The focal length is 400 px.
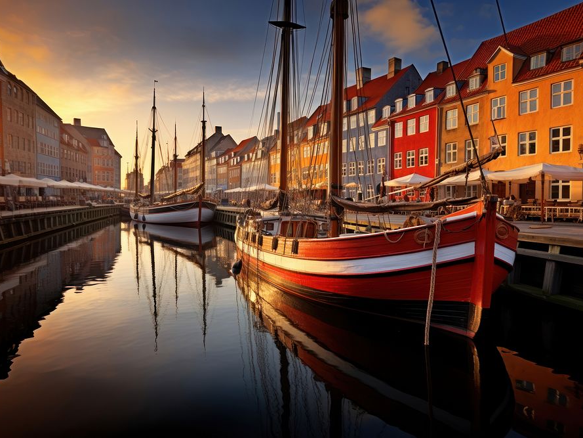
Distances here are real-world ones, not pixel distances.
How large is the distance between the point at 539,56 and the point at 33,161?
52501 millimetres

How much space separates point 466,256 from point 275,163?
45.4 metres

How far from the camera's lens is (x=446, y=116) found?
32520mm

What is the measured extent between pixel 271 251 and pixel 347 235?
397cm

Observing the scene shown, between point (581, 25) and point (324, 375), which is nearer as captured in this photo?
point (324, 375)

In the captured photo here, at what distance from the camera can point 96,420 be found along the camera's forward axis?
559 cm

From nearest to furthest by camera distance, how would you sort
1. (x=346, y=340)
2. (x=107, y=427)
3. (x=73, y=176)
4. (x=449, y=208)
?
(x=107, y=427) < (x=346, y=340) < (x=449, y=208) < (x=73, y=176)

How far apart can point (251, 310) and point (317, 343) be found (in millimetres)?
3363

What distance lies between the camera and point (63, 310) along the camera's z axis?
1098cm

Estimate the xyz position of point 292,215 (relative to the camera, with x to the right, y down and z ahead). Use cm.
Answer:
(2, -12, 1427)

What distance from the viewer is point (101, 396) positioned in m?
6.26

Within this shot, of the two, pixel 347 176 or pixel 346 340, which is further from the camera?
pixel 347 176

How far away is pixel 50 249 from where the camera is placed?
22.9 meters

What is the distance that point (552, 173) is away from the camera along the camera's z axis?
679 inches

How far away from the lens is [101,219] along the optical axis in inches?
2037

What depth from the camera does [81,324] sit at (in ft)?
32.1

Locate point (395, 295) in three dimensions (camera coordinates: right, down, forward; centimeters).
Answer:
(233, 172, 901)

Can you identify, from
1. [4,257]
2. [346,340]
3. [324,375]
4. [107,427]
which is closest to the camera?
[107,427]

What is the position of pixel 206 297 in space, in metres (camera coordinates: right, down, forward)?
(-2.77, 2.58, 13.09)

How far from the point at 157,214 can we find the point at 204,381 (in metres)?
38.6

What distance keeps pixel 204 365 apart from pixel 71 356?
8.62ft

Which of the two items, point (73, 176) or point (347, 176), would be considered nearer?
point (347, 176)

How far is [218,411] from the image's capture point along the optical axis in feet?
19.7
